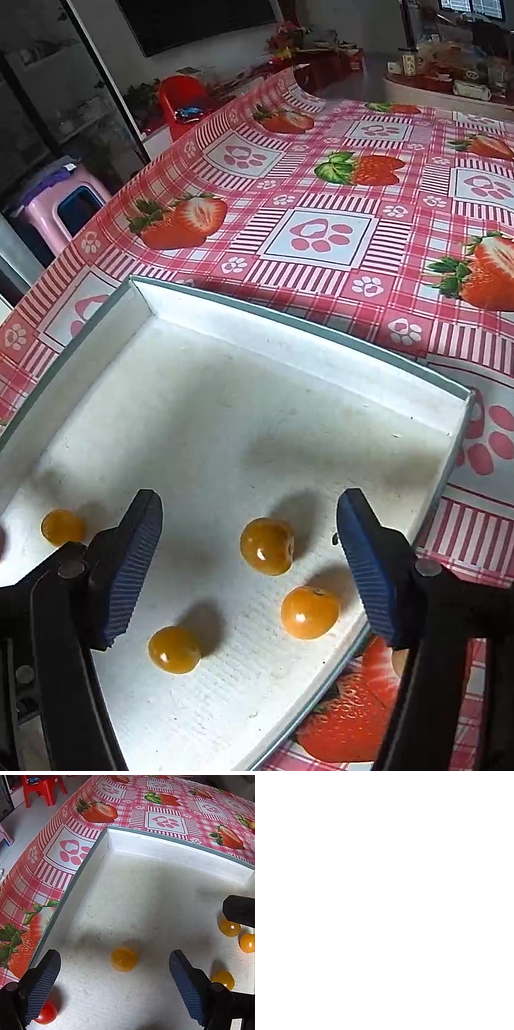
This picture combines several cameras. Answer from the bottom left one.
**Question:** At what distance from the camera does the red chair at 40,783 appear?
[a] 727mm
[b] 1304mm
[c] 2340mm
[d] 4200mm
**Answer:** [b]

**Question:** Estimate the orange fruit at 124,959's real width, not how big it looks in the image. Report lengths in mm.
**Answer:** 22mm

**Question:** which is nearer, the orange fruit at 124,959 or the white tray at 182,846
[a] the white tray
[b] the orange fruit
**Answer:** [b]

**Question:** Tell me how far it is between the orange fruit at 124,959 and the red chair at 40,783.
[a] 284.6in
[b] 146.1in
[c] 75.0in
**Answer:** [c]

